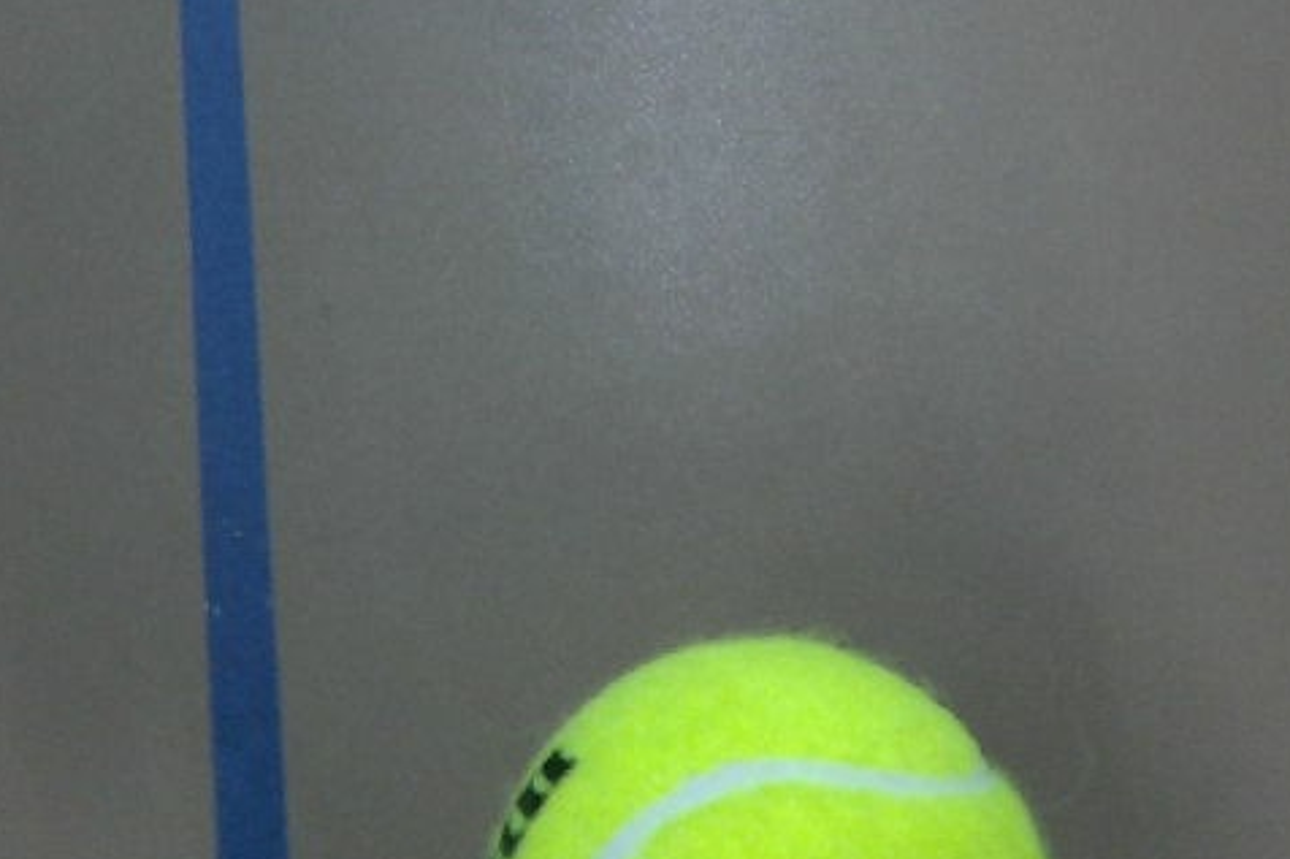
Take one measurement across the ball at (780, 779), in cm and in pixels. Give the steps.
Real size ≈ 5.7 cm
Edges: (527, 779), (1006, 779)
Size in pixels = 1006 − 527 = 479 px
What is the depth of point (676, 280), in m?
0.216
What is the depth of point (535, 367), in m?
0.211
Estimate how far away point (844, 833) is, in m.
0.131
